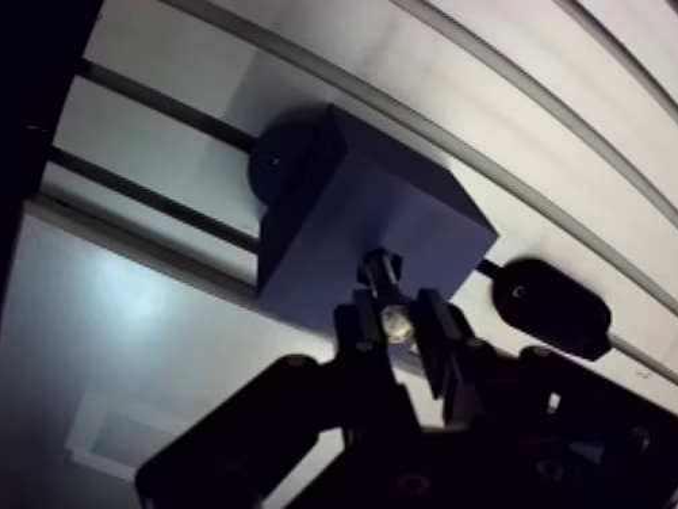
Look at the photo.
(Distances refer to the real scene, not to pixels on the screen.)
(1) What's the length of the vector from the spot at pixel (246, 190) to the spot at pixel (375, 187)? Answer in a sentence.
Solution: The distance of the spot at pixel (246, 190) from the spot at pixel (375, 187) is about 0.093 meters.
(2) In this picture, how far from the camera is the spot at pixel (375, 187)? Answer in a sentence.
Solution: From the viewpoint of this photo, the spot at pixel (375, 187) is 0.192 meters away.
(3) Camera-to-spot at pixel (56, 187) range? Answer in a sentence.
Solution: The distance from the camera to the spot at pixel (56, 187) comes out to 0.247 meters.
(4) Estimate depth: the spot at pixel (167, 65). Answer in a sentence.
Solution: The spot at pixel (167, 65) appears at a camera distance of 0.224 meters.
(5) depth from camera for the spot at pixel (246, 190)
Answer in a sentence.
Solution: The camera sees the spot at pixel (246, 190) at a depth of 0.262 meters.
